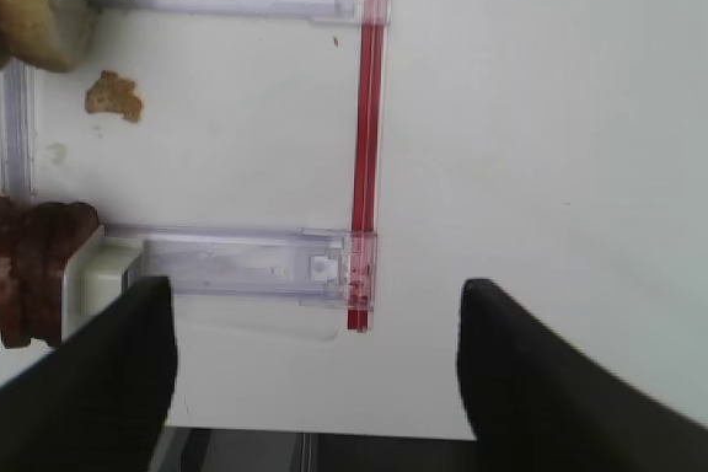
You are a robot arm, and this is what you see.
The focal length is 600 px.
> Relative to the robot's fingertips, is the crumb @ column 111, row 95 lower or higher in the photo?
higher
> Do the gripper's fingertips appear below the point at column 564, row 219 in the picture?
yes
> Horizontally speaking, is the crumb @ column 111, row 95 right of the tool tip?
no
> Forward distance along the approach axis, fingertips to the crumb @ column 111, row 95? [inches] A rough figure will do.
7
